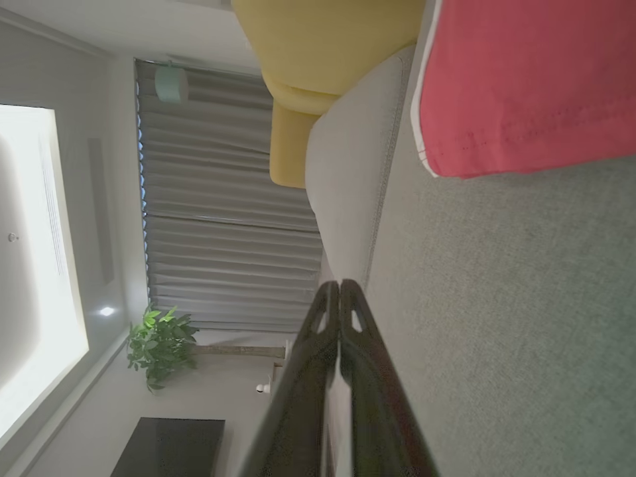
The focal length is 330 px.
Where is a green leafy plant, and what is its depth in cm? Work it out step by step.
Pixel: (163, 341)
Opposite edges: (159, 389), (164, 314)
Span in the image = sqrt((164 - 159)^2 + (389 - 314)^2) = 75 px
True span: about 72.0 cm
Distance = focal length * true span / span in the image = 330 * 72.0 / 75 = 316.8 cm
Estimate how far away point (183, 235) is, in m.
3.712
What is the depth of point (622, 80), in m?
0.089
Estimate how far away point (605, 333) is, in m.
0.120
